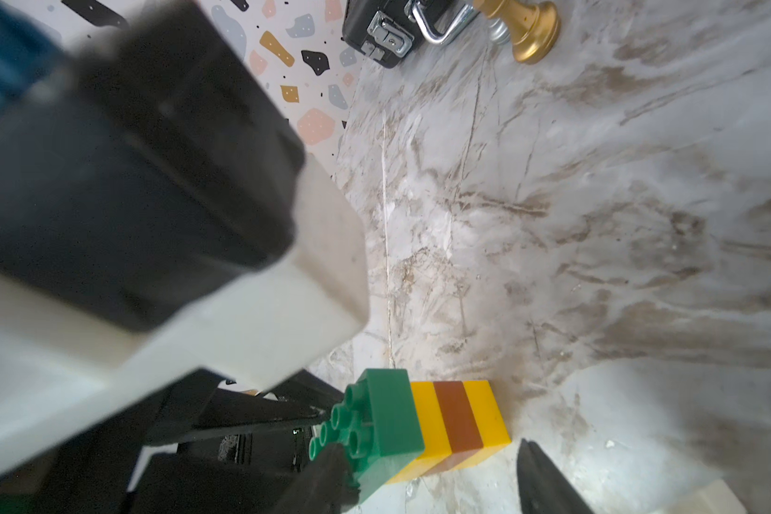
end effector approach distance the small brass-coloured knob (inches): 5.7
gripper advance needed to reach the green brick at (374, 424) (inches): 0.7
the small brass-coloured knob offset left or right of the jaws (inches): 2.1 to the right
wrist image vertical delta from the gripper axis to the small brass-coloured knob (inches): 5.0 up
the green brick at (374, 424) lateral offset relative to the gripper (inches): 0.9 to the left
